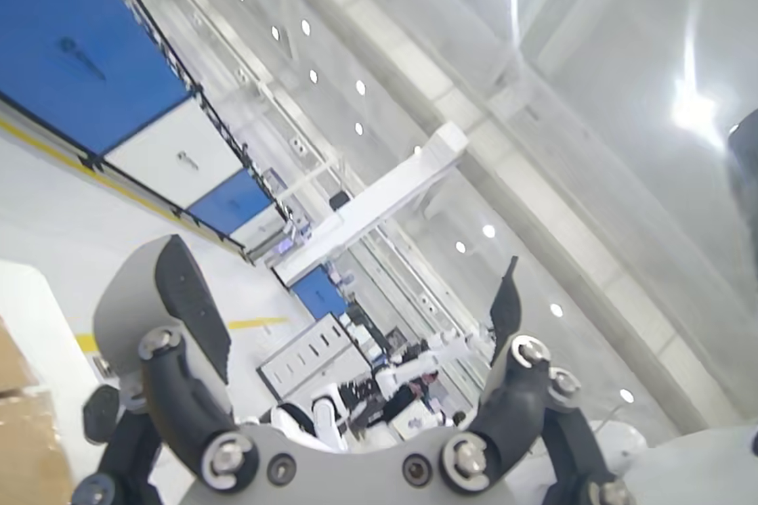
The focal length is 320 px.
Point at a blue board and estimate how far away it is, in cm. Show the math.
Location: (236, 201)
Endpoints: (206, 223), (257, 185)
Span in the image = √((257 - 206)² + (223 - 185)²) = 64 px
True span ≈ 91.9 cm
Distance from the camera = focal length × true span / span in the image = 320 × 91.9 / 64 = 459.5 cm
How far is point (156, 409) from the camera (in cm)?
6.7
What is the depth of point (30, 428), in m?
0.265
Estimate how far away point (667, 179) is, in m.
3.707
